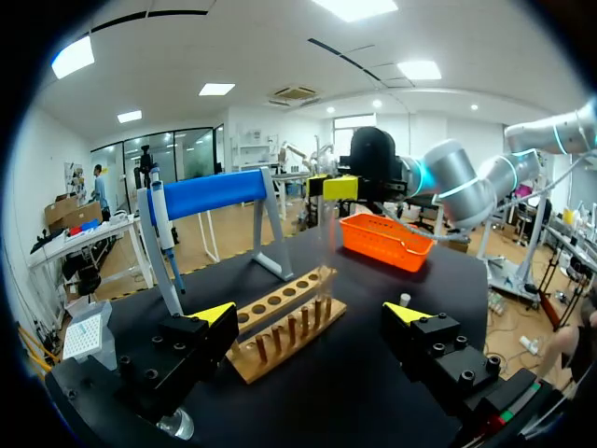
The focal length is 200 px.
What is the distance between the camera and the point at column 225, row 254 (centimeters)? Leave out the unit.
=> 225.7
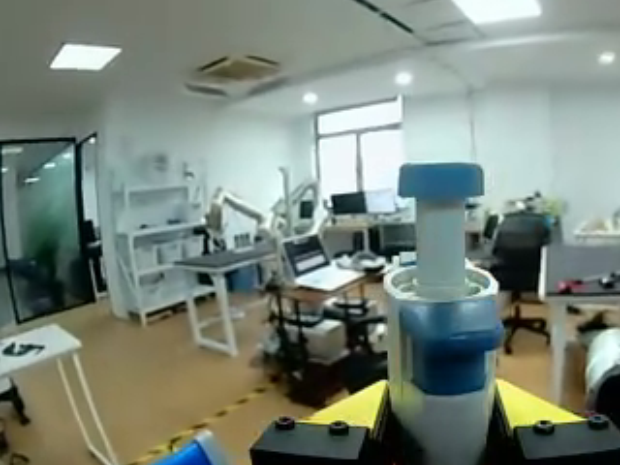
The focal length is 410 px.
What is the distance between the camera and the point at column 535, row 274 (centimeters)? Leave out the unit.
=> 267.5
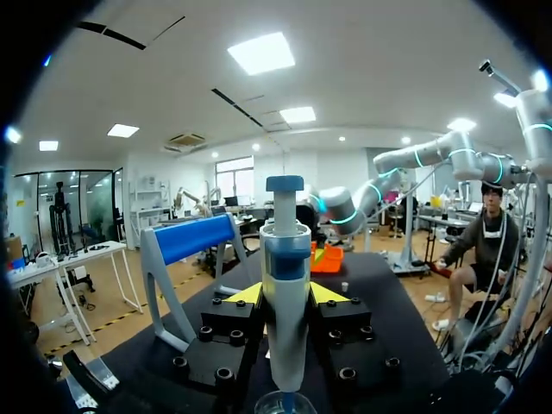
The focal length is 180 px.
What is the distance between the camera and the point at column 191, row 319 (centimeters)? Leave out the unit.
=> 39.3
